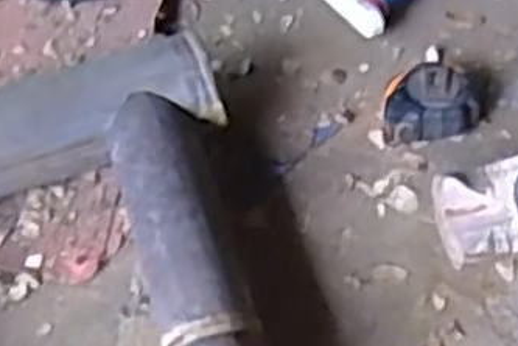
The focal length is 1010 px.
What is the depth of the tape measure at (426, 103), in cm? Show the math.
Edge pixels: (382, 102), (483, 103)
True size ≈ 7.5 cm
Apparent size = √((483 − 382)² + (103 − 102)²) = 101 px
Distance = focal length × true size / apparent size = 1010 × 7.5 / 101 = 75.0 cm
